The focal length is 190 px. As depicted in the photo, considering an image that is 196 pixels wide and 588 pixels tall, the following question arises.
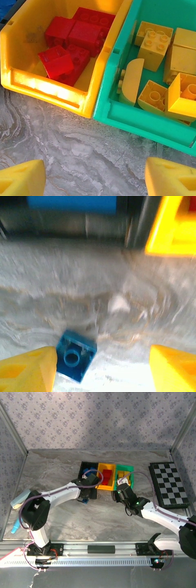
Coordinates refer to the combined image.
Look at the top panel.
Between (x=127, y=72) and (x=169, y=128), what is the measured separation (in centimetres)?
8.1

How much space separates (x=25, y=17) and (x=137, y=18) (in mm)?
133

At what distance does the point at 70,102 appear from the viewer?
207 millimetres

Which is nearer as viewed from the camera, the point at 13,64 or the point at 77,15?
the point at 13,64

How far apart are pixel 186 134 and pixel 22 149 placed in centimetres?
18.4

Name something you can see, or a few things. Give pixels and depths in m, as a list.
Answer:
- green bin (154, 121): 0.188 m
- orange-yellow bin (26, 79): 0.213 m

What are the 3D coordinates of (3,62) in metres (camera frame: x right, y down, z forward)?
(-0.109, -0.041, 0.209)

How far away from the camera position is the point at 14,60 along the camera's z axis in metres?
0.218

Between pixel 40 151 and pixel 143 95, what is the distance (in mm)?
141

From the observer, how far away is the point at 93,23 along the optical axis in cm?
27.6

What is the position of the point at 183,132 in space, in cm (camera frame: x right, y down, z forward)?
(8.5, 3.5, 18.5)

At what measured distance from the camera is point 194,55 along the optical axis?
23.6 centimetres

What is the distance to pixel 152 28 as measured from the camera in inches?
10.25

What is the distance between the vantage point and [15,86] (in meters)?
0.217

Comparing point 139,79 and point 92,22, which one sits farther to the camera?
point 92,22

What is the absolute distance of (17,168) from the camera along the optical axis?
0.079m

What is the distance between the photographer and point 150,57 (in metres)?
0.240

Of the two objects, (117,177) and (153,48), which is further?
(153,48)
